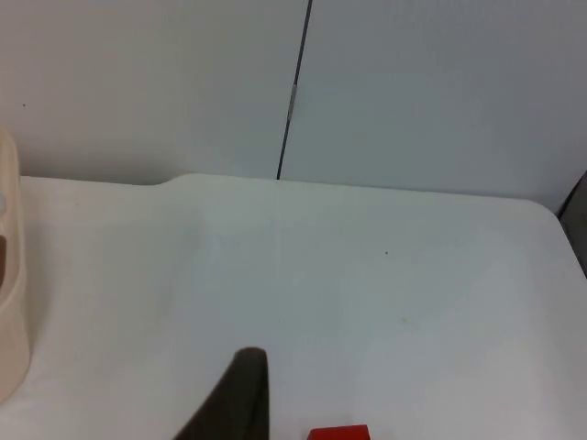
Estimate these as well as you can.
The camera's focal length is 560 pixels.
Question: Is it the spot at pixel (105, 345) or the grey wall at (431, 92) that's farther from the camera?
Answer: It would be the grey wall at (431, 92).

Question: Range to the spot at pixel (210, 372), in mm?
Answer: I'd say 539 millimeters.

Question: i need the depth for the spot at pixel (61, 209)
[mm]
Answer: Around 651 millimeters.

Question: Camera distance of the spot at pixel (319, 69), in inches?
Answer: The camera is 24.2 inches from the spot at pixel (319, 69).

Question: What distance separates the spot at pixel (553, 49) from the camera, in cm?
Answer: I'd estimate 61.1 centimeters.

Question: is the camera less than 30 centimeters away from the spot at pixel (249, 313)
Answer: Nope.

